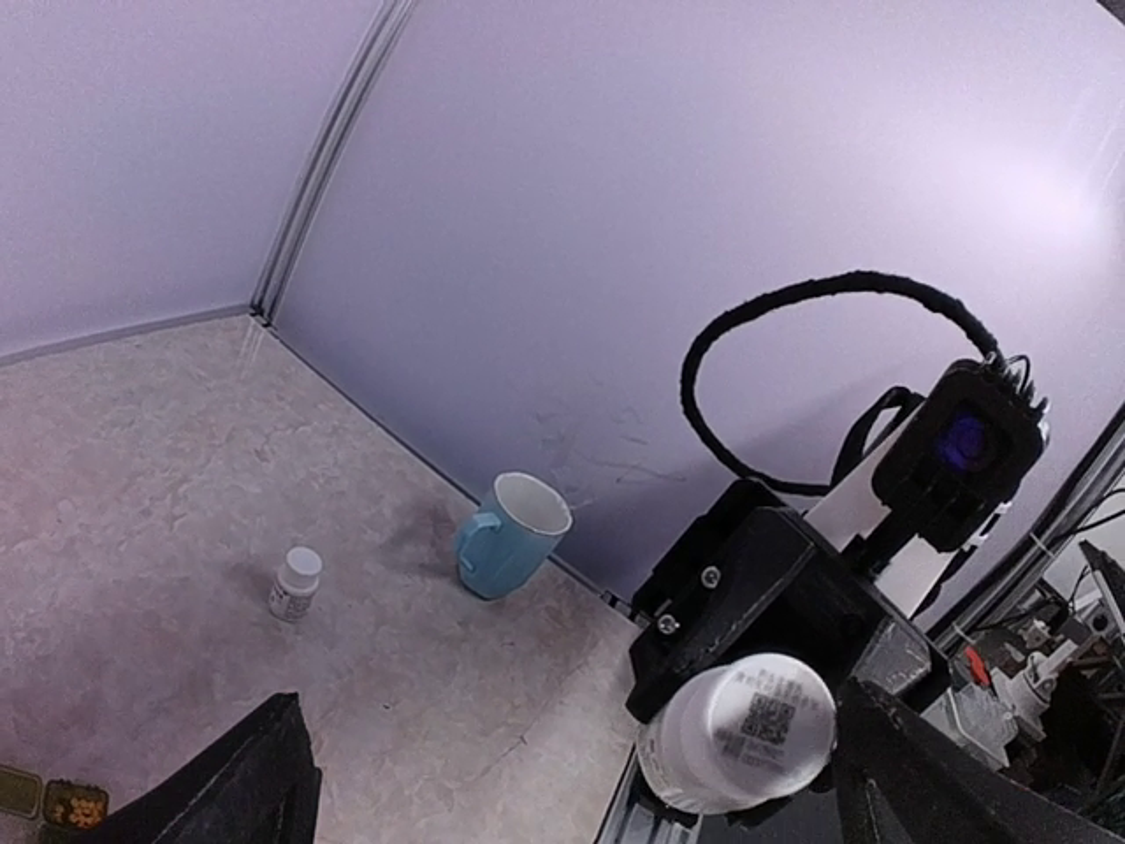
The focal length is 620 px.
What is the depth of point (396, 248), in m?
0.766
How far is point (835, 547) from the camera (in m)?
0.191
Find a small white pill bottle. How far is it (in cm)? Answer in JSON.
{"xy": [296, 582], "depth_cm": 43.3}
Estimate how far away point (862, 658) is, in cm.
13.8
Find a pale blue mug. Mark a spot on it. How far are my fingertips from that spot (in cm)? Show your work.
Where the fingertips would meet: at (571, 730), depth ≈ 9.4 cm
Pale blue mug: at (512, 533), depth ≈ 54.5 cm
Forward = object depth - fingertip depth = 54.5 - 9.4 = 45.1 cm
Right of the fingertips ≈ -4.7 cm
Down from the fingertips ≈ 4.7 cm
Total distance = √(forward² + right² + down²) = √(45.1² + (-4.7)² + 4.7²) = 45.6 cm
